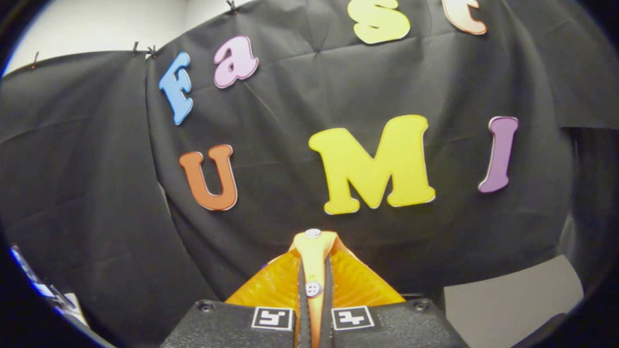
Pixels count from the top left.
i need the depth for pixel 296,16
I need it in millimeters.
579 millimetres
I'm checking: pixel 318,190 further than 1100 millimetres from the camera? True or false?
false
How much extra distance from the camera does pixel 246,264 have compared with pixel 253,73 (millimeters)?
207 millimetres
